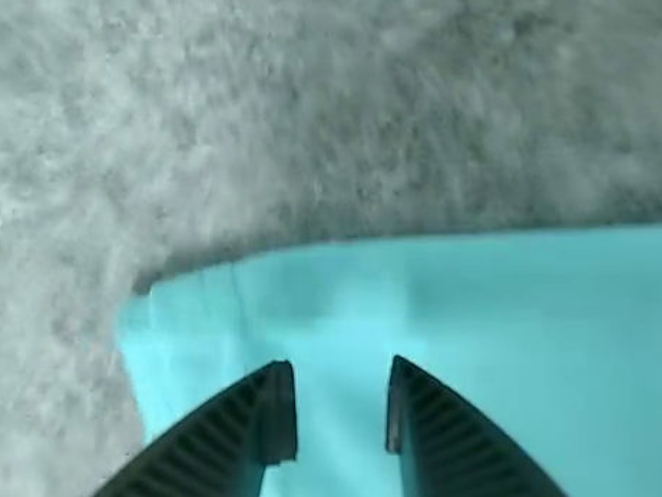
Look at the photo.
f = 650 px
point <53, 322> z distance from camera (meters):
0.145
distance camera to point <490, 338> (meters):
0.143
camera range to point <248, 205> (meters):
0.138
